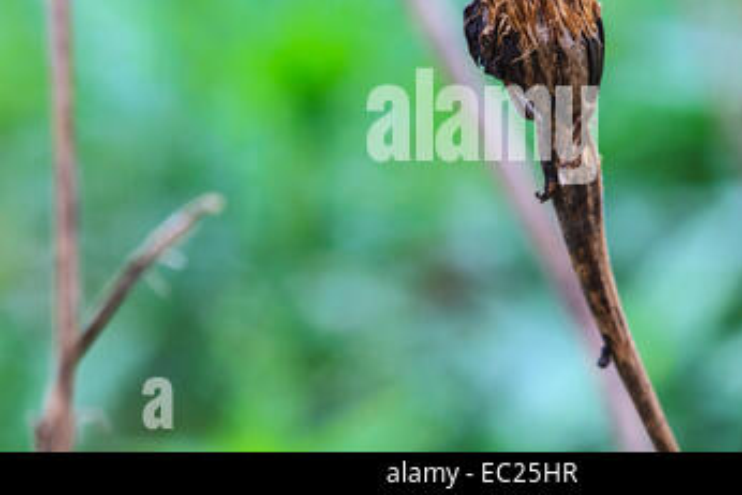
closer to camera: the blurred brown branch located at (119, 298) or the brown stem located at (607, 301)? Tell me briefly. The brown stem, it seems.
